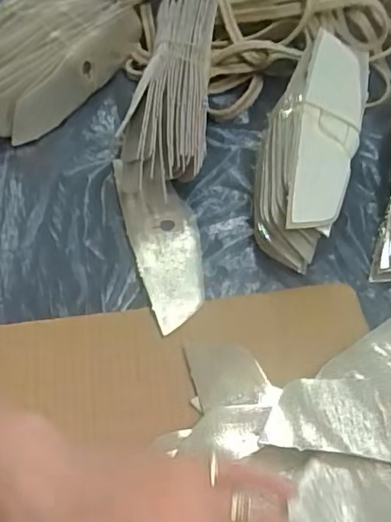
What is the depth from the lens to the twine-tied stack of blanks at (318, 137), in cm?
41.5
